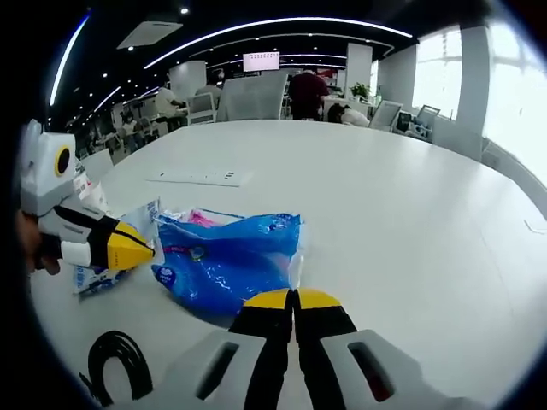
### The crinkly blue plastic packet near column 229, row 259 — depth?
136 mm.

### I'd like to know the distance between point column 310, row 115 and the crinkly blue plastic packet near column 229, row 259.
2697 mm.

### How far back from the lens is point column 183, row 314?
132 mm.

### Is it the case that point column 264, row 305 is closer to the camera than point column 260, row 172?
Yes.

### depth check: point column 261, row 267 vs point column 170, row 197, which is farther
Point column 170, row 197.

